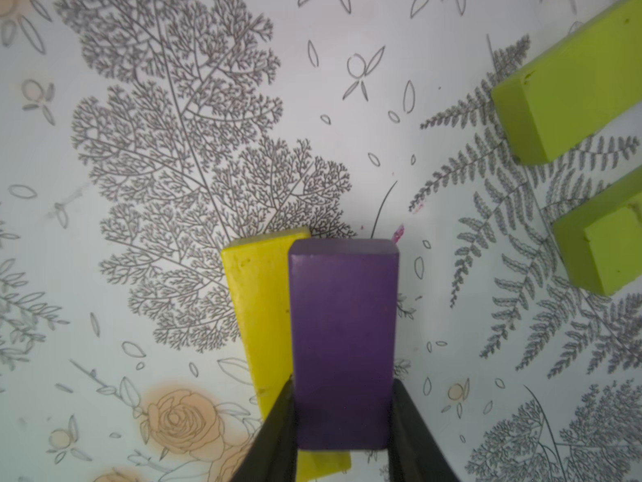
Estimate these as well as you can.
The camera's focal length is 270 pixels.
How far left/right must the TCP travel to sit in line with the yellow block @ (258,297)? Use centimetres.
Left by 2.7 centimeters.
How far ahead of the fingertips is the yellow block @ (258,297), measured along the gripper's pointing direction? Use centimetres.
About 0.9 centimeters.
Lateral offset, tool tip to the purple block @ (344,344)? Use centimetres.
Right by 0.1 centimeters.
